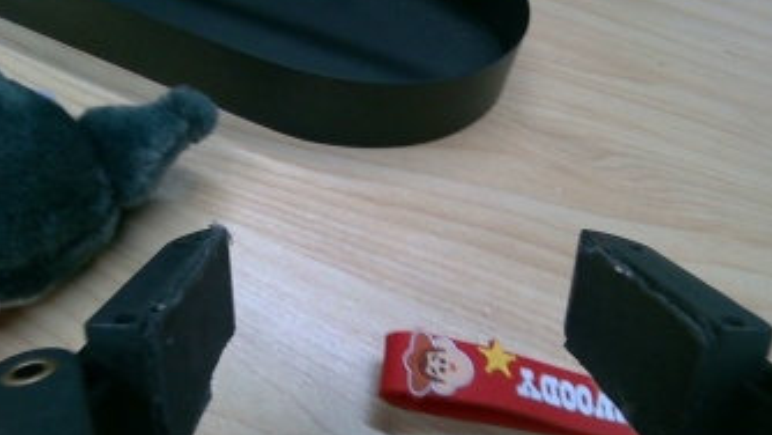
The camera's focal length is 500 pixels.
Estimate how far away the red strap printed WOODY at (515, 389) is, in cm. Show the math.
True span ≈ 1.8 cm
Opposite edges: (508, 426), (522, 358)
Span in the image = √((522 - 508)² + (426 - 358)²) = 69 px
Distance = focal length · true span / span in the image = 500 · 1.8 / 69 = 13.0 cm
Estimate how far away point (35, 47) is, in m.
0.209
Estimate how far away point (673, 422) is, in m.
0.071
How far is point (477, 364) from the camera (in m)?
0.128
